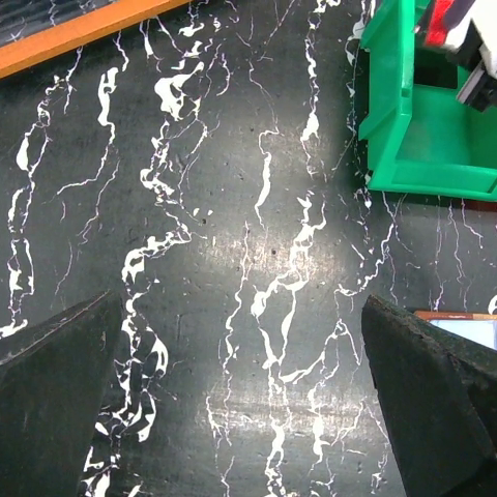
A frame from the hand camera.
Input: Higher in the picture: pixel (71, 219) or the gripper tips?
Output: pixel (71, 219)
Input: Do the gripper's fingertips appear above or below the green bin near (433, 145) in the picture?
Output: below
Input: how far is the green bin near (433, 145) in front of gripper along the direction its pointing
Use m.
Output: 0.232
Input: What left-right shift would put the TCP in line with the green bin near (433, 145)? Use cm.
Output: 17.2 right
